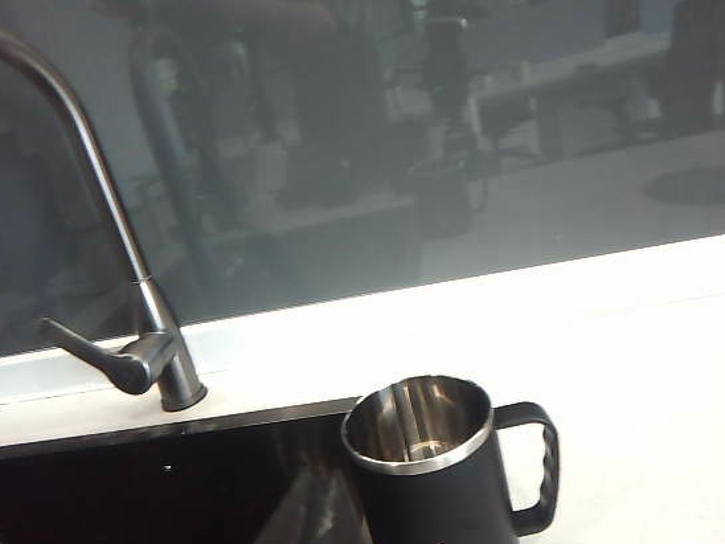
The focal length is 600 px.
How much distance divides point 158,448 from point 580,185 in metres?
0.482

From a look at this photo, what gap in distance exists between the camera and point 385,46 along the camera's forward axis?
0.578 meters

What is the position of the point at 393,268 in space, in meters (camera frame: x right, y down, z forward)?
(0.034, -0.004, 0.659)

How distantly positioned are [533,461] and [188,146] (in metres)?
0.455

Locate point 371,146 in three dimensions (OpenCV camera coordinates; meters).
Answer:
(0.009, -0.129, 0.614)

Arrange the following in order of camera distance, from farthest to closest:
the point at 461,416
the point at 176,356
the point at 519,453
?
the point at 176,356 → the point at 519,453 → the point at 461,416

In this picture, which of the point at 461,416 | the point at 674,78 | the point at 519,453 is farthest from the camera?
the point at 674,78

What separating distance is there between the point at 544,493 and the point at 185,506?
0.378 meters

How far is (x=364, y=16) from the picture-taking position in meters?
0.570

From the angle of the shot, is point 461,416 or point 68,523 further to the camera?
point 68,523

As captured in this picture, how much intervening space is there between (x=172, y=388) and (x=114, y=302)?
14.0cm

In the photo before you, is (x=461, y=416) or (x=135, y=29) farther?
(x=135, y=29)

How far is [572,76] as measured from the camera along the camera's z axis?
0.566 m

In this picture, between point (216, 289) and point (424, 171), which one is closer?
point (424, 171)

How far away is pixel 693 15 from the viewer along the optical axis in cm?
53.5

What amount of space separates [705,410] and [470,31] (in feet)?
1.256

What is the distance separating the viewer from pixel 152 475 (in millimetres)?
583

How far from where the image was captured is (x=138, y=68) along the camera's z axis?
0.613m

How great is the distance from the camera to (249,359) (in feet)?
2.287

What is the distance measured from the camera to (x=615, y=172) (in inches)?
23.36

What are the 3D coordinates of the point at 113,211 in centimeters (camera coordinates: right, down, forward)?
(-23.9, -5.9, 58.7)

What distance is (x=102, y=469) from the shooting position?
0.587 m

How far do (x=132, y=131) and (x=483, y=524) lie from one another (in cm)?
52.4
